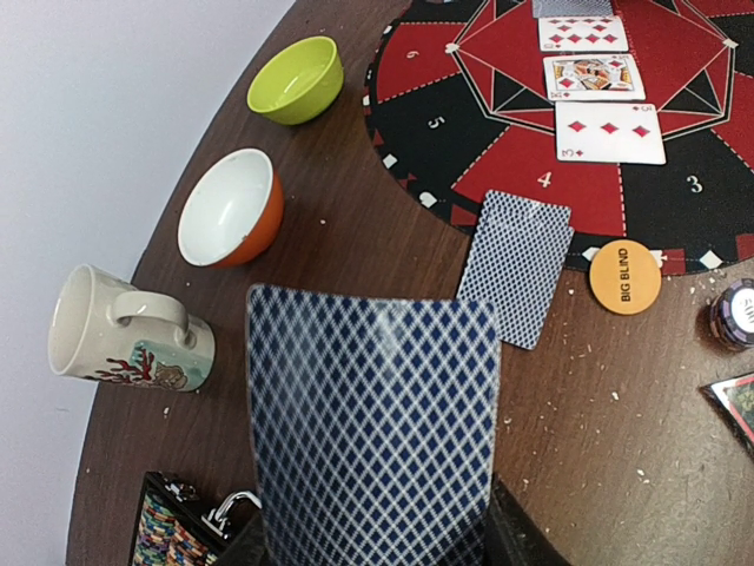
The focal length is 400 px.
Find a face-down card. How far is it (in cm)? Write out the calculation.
Location: (515, 269)
Edge pixels: (468, 255), (558, 282)
Size in pixels = sqrt((558 - 468)^2 + (282 - 255)^2) = 94 px
Physical size ≈ 6.3 cm
Depth = focal length * physical size / size in pixels = 400 * 6.3 / 94 = 26.8 cm
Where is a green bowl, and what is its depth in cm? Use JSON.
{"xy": [297, 78], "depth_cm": 40.8}
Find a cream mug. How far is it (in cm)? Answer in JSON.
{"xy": [124, 342], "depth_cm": 25.2}
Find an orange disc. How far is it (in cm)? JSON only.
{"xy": [624, 275], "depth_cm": 22.2}
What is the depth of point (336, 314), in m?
0.08
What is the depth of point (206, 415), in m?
0.33
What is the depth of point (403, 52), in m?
0.38
